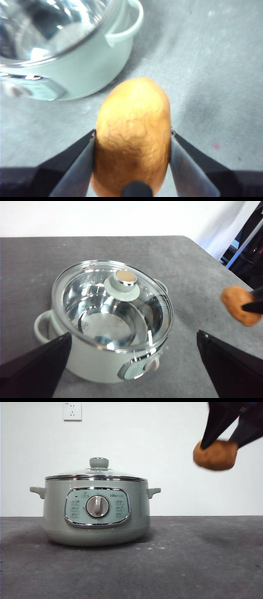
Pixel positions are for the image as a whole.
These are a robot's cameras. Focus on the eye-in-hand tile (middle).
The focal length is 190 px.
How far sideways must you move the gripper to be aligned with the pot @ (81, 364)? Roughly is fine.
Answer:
9 centimeters to the left
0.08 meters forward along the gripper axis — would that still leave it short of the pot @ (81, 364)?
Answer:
Yes
